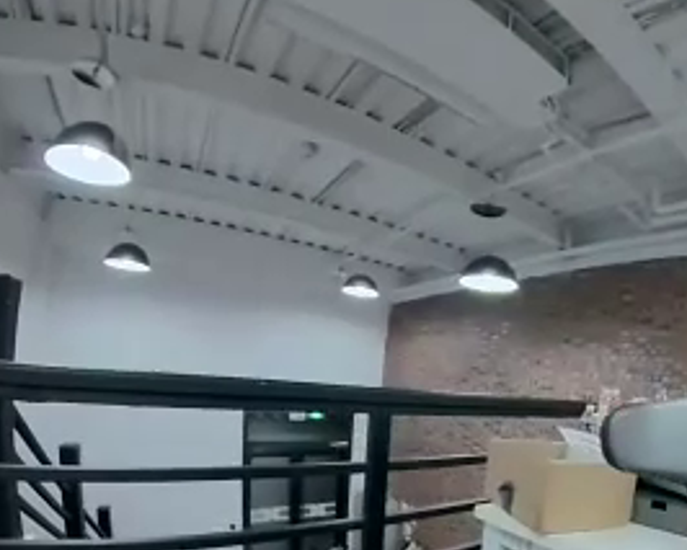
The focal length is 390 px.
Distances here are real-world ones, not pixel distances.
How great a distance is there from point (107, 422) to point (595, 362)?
5.89 m

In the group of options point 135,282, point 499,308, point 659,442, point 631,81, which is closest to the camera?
point 659,442

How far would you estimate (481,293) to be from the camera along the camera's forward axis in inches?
201.64

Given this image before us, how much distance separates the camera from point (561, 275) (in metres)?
3.97

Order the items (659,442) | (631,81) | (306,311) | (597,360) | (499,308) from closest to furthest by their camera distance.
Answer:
(659,442) < (631,81) < (597,360) < (499,308) < (306,311)

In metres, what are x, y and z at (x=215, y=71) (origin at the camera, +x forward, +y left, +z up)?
(2.677, 0.881, 1.365)

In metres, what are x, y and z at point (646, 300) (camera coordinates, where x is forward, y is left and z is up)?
(2.942, -2.758, -0.090)

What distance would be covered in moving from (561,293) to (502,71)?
279.9 cm

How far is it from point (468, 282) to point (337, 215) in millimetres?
2209

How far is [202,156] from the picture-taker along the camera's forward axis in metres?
4.13

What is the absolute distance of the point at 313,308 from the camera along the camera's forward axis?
6.40 metres

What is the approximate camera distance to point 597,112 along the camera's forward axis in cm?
238.2

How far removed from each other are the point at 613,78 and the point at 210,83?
2.52m

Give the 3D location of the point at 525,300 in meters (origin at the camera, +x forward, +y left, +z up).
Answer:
(4.361, -2.144, -0.237)

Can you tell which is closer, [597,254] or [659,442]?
[659,442]

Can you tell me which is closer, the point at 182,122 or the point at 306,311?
the point at 182,122

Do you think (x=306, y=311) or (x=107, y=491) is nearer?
(x=107, y=491)

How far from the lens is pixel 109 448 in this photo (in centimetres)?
467.9

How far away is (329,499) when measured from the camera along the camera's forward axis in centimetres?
620.2

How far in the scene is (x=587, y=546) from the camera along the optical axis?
443 mm

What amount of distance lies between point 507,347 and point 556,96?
299.8cm

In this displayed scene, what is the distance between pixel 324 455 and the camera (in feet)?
20.54

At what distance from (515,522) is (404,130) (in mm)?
3156
